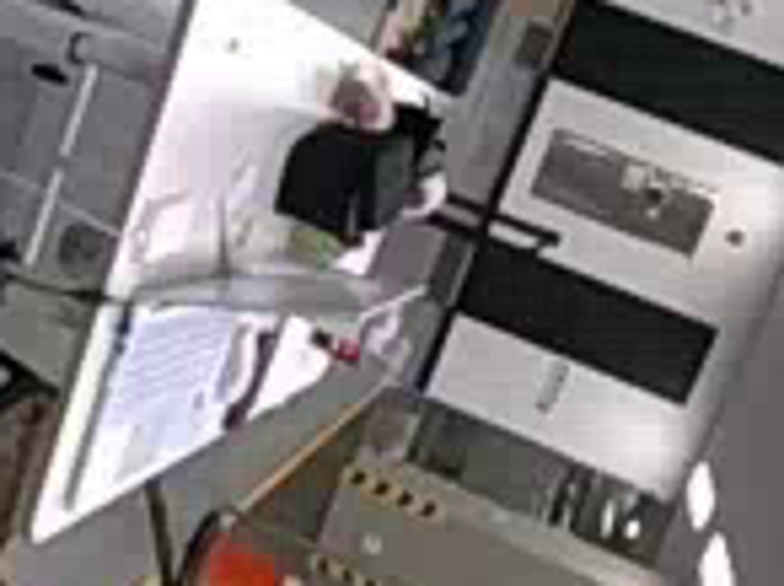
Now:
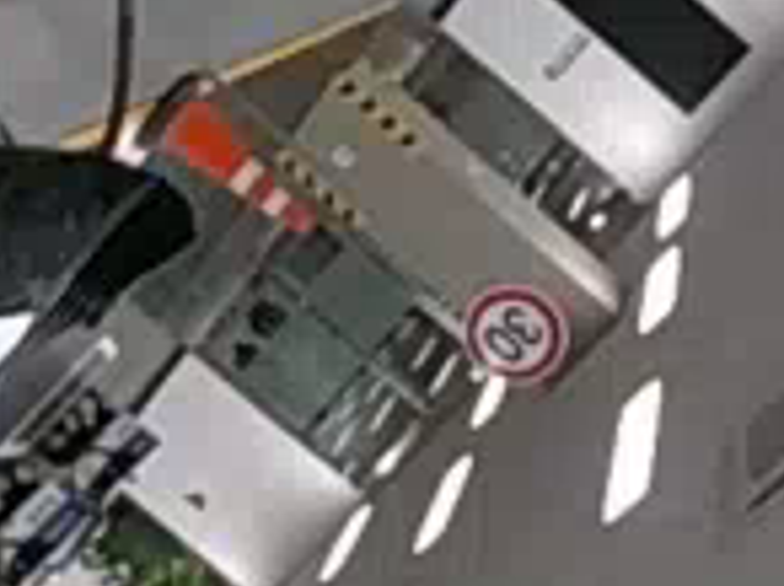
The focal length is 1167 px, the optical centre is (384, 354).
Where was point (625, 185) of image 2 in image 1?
[647, 488]
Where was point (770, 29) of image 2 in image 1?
[729, 307]
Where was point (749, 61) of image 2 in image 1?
[720, 343]
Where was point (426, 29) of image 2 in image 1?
[415, 400]
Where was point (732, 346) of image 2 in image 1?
out of view
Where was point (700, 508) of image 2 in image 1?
out of view
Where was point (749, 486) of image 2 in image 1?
out of view
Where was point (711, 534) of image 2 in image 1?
out of view
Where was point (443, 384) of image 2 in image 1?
out of view
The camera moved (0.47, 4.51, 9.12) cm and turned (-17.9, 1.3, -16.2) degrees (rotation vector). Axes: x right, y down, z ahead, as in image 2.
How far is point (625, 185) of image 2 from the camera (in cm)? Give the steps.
Match in image 1: (647, 488)
Lens distortion: small
Without the rotation = (647, 488) rotated by (17.9, -1.3, 16.2) degrees = (624, 190)
Disparity in y = 190 - 185 = 5 px, too small to triangulate
Depth by eye: about 882.2 cm
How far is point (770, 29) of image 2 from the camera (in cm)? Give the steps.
Match in image 1: (729, 307)
Lens distortion: small
Without the rotation = (729, 307) rotated by (17.9, -1.3, 16.2) degrees = (769, 34)
Disparity in y = 34 - 29 = 5 px, too small to triangulate
Depth by eye: about 824.5 cm
